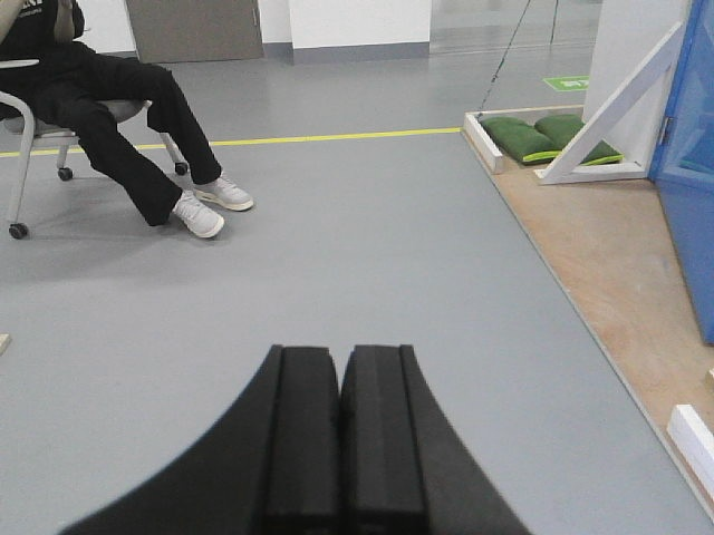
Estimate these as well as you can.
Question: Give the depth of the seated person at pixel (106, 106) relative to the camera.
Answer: Roughly 172 centimetres.

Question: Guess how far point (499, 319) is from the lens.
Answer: Roughly 150 centimetres.

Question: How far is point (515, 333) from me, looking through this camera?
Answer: Roughly 145 centimetres.

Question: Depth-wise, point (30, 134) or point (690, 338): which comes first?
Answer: Point (690, 338).

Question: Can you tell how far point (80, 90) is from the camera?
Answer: Roughly 178 centimetres.

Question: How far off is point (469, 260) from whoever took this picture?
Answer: Roughly 175 centimetres.

